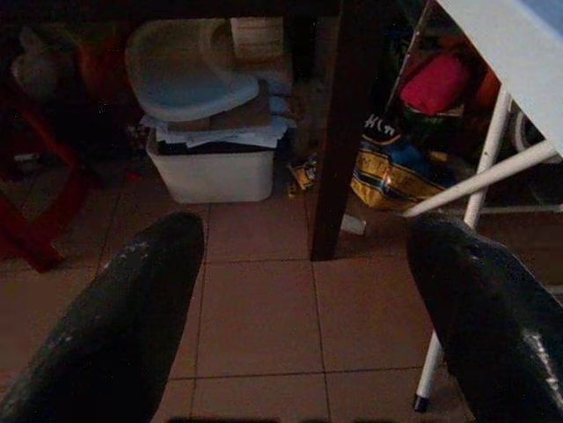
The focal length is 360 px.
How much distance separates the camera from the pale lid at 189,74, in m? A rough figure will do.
0.87
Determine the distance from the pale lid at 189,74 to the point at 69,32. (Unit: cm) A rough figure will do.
31
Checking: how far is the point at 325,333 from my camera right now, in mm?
785
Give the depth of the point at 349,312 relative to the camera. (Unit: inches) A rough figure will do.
32
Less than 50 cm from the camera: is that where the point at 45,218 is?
No
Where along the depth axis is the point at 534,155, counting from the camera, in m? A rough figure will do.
0.44
